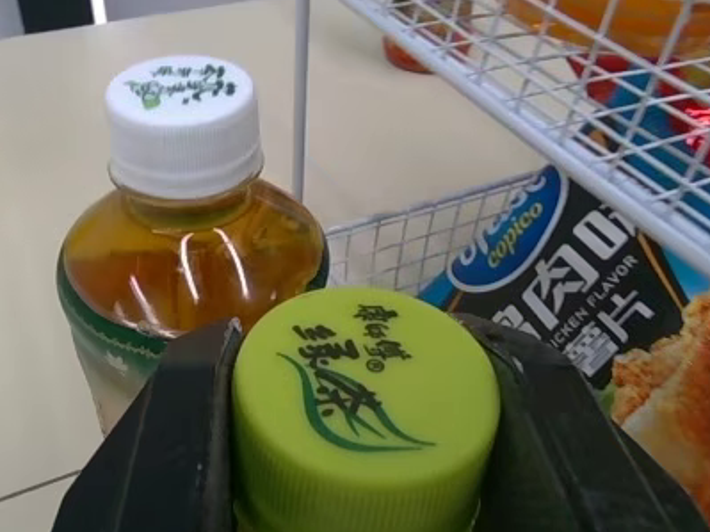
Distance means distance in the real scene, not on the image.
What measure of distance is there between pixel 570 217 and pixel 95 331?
0.143 metres

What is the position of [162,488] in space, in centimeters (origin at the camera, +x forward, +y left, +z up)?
(6.2, 1.7, -2.0)

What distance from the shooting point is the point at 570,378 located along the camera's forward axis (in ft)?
0.262

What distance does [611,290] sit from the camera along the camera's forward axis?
0.198m

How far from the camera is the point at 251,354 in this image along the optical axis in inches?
3.20

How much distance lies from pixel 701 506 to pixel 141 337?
137mm

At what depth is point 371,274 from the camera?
0.305 metres

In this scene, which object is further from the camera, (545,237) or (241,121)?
(545,237)

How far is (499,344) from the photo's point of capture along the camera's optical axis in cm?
8.8

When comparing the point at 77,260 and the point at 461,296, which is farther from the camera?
the point at 461,296

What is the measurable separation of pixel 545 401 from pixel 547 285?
5.75 inches

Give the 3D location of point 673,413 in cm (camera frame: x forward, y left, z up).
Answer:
(18.0, -7.8, -3.6)

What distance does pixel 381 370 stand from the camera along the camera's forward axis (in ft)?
0.266

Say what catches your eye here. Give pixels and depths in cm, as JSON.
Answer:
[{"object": "green-capped tea bottle", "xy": [363, 415], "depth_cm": 7.5}, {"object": "white-capped amber bottle", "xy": [184, 242], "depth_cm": 13.8}]

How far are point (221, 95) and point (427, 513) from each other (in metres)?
0.088

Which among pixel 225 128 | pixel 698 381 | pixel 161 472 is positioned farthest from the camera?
pixel 698 381

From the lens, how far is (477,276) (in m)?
0.241

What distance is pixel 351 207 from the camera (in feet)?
1.190
